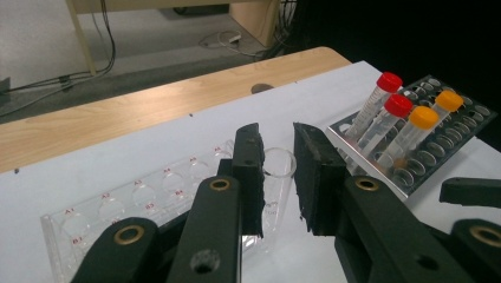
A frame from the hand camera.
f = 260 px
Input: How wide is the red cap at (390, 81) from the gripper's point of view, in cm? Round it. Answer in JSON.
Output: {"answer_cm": 2}
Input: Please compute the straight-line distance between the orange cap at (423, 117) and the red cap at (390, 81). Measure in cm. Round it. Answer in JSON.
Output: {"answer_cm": 5}
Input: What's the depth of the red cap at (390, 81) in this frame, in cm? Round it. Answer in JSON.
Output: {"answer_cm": 25}
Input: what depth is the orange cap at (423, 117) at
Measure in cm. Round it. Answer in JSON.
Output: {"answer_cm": 22}
